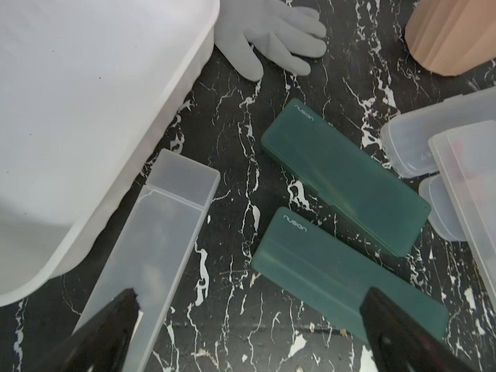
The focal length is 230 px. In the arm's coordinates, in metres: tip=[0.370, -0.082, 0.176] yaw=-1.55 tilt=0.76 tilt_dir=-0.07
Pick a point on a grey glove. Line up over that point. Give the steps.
Grey glove: at (256, 19)
Where the gripper would land: (239, 264)
Error right in the picture ~ 0.018 m
Error up in the picture ~ 0.284 m
Picture right, in the arm's axes = (cos(yaw), sin(yaw)) = (cos(-1.55), sin(-1.55)) = (0.021, -1.000)
Picture up, in the arm's axes = (-sin(yaw), cos(yaw)) = (1.000, 0.021)
Move = error right * picture right + error up * picture up = 0.018 * (0.021, -1.000) + 0.284 * (1.000, 0.021) = (0.284, -0.012) m
Target = tip + move = (0.370, -0.082) + (0.284, -0.012) = (0.654, -0.094) m
Distance to move = sqrt(0.284**2 + (-0.012)**2) = 0.284 m
Lined up before moving (within 0.02 m)? 0.284 >= 0.02, so no
